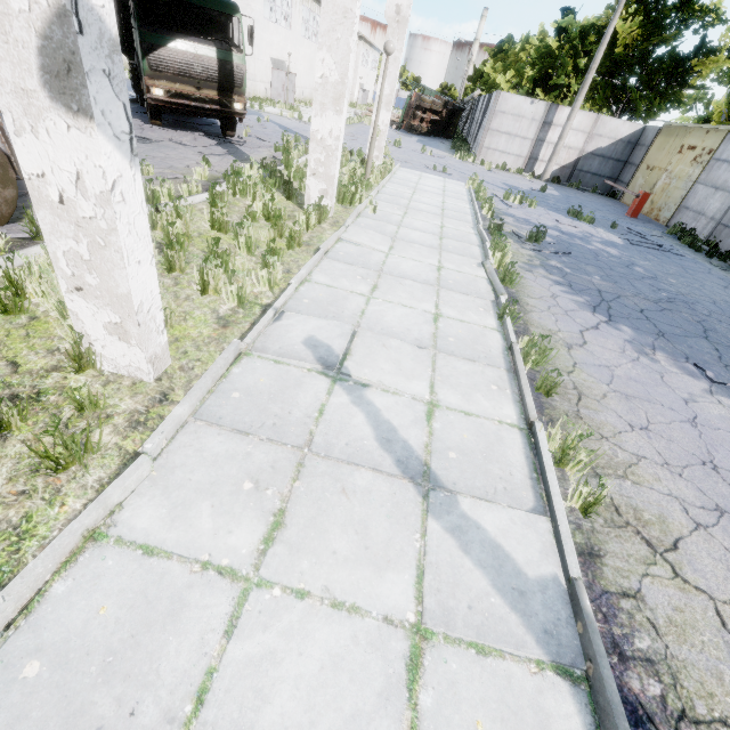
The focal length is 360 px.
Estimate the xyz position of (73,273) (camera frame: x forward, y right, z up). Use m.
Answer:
(2.69, -2.14, 0.68)

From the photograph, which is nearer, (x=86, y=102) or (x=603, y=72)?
(x=86, y=102)

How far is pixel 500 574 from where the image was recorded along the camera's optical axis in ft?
7.89

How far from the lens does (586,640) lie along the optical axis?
2.13m

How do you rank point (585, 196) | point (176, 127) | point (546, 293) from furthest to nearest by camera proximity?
point (585, 196), point (176, 127), point (546, 293)

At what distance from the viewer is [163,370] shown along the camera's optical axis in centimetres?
336

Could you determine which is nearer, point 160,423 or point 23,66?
point 23,66

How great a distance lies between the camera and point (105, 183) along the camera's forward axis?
7.38 feet

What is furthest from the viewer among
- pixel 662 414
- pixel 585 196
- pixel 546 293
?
pixel 585 196

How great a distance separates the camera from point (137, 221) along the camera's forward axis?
256cm

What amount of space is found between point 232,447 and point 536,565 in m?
2.35

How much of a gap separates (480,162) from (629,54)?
9230 millimetres

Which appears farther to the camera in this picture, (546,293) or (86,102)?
(546,293)

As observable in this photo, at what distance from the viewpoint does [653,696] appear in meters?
2.06

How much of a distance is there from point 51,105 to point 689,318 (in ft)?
32.0

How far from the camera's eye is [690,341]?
20.8 ft

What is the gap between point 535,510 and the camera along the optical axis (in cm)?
291

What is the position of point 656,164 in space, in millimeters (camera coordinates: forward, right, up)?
(18797, 15008, 10309)

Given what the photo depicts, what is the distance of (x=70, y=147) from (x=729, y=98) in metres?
29.3

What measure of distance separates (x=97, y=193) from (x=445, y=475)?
10.4 ft

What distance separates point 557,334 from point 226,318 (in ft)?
15.4

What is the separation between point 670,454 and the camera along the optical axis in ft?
12.4

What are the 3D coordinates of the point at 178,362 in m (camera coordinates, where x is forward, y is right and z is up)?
(3.48, -1.78, 0.03)
